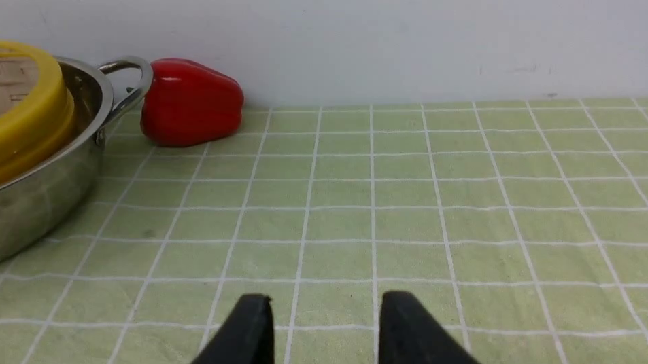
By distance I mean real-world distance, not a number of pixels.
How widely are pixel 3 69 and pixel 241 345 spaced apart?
46.3cm

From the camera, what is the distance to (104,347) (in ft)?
1.124

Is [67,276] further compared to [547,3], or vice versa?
[547,3]

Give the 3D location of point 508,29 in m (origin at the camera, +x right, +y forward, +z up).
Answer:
(0.162, 0.551, 0.135)

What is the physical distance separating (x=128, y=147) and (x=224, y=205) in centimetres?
14.3

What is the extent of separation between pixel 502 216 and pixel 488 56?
0.197 metres

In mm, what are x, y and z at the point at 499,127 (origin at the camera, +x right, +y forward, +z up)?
(154, 547, 48)

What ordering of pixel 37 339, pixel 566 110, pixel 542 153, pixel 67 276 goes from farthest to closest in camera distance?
pixel 566 110 → pixel 542 153 → pixel 67 276 → pixel 37 339

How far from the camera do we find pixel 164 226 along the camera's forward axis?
442 mm

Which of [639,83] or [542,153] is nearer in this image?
[542,153]

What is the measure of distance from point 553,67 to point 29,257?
0.465 meters

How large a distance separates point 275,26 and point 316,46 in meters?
0.042

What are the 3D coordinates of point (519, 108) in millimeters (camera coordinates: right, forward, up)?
(179, 575, 68)

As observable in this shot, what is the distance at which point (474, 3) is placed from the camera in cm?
53.8

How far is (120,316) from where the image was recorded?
36.3 centimetres

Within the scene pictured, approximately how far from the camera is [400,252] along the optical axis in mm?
402

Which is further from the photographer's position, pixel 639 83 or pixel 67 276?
pixel 639 83

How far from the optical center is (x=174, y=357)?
0.334 metres

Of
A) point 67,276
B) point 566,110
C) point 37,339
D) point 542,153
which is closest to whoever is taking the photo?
point 37,339

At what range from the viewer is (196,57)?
0.577 meters

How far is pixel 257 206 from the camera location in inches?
18.10

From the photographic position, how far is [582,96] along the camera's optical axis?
0.588 meters

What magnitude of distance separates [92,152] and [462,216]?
0.265 m
